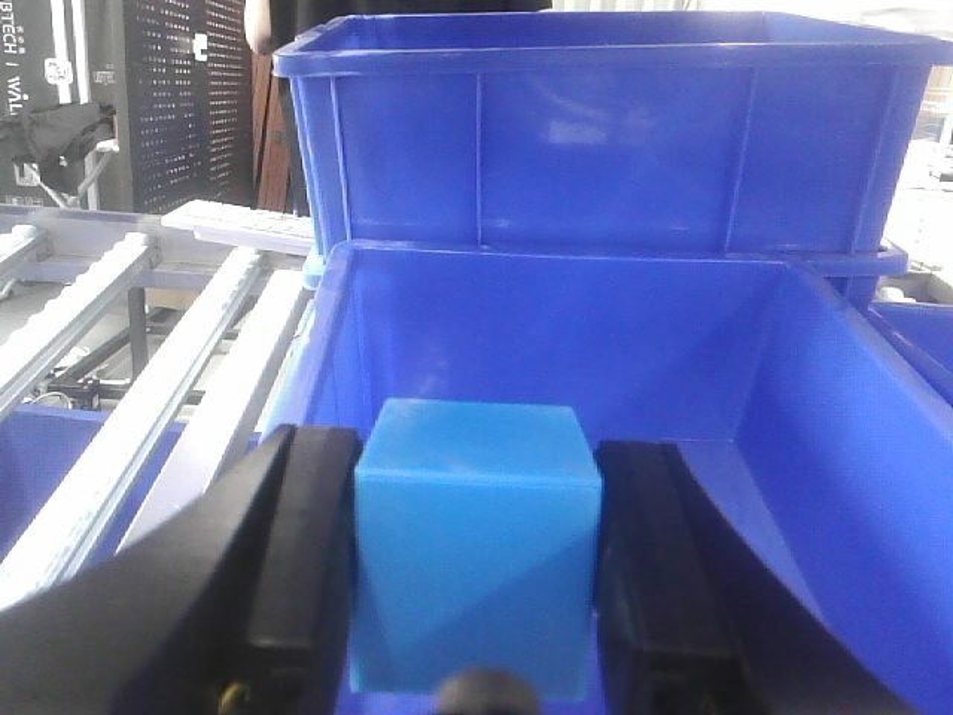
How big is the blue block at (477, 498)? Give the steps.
Physical size ≈ 4.1 cm
Opposite edges: (470, 666), (482, 405)
Size in the image = √((482 - 470)² + (666 - 405)²) = 261 px
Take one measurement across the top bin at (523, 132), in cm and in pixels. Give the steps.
Physical size ≈ 43.5 cm
Opposite edges: (300, 132), (910, 132)
Size in the image = 910 - 300 = 610 px
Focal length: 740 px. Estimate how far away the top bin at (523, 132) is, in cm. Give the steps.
Depth = focal length · physical size / size in the image = 740 · 43.5 / 610 = 52.8 cm
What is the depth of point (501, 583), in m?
0.109
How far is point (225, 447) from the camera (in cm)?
56.7
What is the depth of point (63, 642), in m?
0.065
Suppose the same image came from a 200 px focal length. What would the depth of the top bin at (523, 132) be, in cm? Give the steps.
Depth = focal length · physical size / size in the image = 200 · 43.5 / 610 = 14.3 cm
